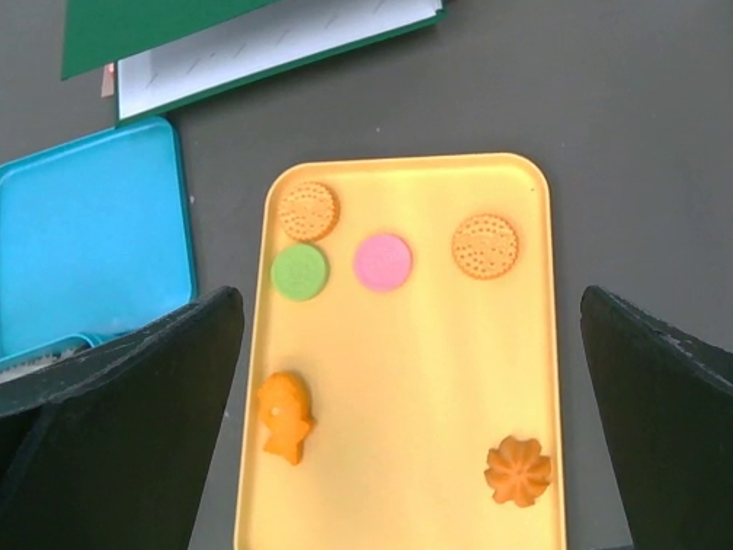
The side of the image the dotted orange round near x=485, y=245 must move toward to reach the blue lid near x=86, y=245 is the left.
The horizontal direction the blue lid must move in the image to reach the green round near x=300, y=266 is right.
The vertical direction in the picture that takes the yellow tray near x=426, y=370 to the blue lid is up.
